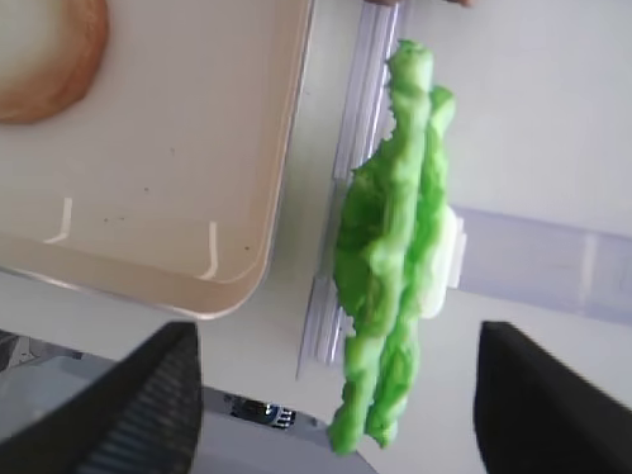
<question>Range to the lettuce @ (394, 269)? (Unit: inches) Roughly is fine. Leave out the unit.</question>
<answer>5</answer>
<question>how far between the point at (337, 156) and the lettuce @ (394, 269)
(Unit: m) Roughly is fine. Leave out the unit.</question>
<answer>0.13</answer>
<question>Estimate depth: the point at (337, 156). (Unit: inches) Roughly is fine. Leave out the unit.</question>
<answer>10</answer>
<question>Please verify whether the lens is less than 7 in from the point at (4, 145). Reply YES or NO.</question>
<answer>NO</answer>
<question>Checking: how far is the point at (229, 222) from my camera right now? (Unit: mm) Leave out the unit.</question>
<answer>276</answer>
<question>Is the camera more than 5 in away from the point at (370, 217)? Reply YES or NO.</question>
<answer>YES</answer>
